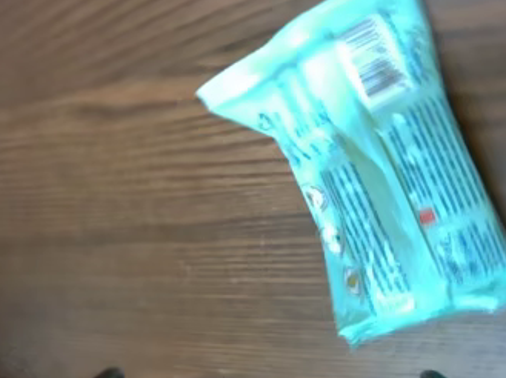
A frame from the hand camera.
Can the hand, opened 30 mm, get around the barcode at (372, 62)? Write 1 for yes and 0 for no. 1
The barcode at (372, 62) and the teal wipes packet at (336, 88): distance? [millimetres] 15 mm
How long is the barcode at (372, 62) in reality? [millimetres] 27 mm
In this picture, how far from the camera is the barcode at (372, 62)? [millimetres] 169 mm
